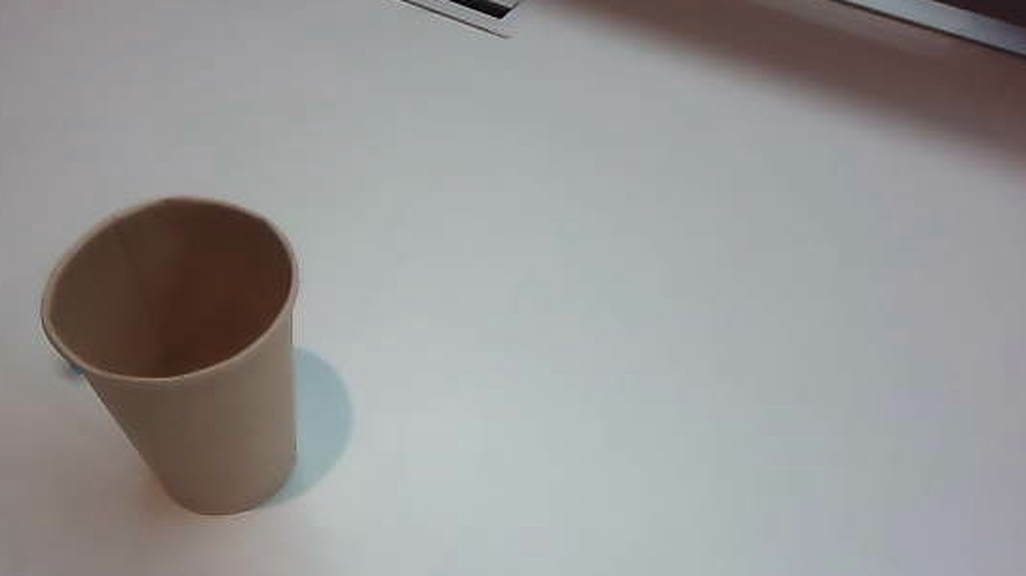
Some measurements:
A card covers exactly one half of the image, right or left. Which half must it be if the paper cup is showing?
=> right
Compared with panning left, does panning the camera right carry more or less chance of the paper cup blocking the middle of the view?
=> less
